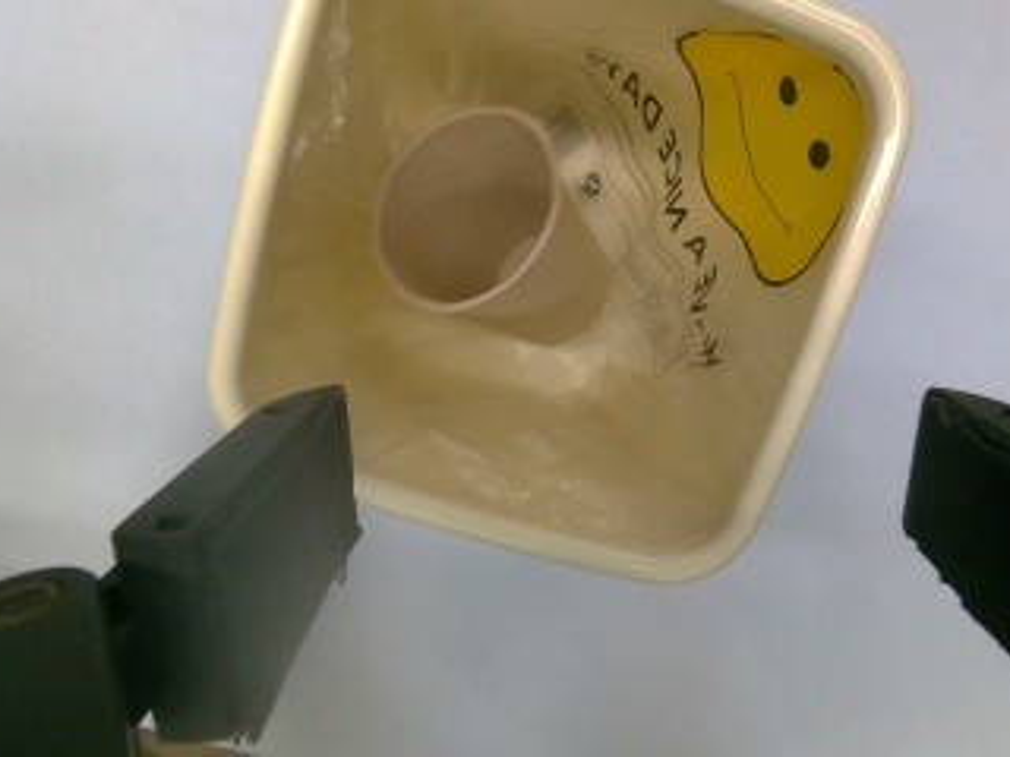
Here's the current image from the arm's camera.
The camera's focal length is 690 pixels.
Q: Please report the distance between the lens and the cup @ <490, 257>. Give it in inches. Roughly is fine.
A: 12 in.
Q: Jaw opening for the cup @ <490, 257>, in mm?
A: 85 mm.
